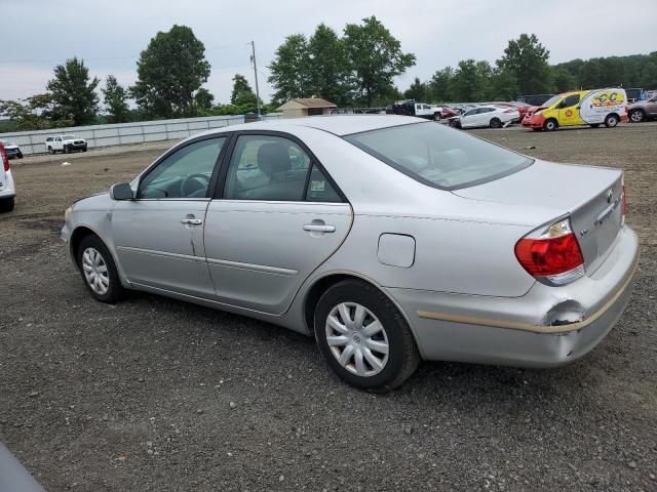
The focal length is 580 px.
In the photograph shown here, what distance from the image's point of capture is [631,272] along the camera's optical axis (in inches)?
125

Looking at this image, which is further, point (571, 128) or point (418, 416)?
point (571, 128)

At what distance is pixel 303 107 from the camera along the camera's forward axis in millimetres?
65312

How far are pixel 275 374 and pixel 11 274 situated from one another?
426cm

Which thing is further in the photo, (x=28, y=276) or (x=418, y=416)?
(x=28, y=276)

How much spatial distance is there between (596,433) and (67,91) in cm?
8033

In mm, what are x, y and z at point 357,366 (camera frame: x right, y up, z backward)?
(165, -681, -3264)

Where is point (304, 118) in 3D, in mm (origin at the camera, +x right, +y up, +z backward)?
(-176, 931, -4211)

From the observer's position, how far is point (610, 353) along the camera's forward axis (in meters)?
3.55

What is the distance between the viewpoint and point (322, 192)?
3348 mm

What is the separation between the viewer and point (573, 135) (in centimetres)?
2200

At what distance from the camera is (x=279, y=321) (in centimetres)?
370

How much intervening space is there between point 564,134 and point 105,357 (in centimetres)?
2243

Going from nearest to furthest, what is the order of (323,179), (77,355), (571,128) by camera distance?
(323,179)
(77,355)
(571,128)

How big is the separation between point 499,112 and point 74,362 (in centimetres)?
3302

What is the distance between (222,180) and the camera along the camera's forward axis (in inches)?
155

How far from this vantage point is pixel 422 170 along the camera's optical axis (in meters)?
3.26

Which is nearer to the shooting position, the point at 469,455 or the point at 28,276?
the point at 469,455

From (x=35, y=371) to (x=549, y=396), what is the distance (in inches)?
129

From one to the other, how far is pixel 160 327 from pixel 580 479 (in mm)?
3179

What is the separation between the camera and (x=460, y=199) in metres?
2.91

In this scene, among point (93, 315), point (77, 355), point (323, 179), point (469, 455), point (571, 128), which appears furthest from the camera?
point (571, 128)

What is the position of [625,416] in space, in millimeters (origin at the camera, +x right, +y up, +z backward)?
(1490, -857, -2898)
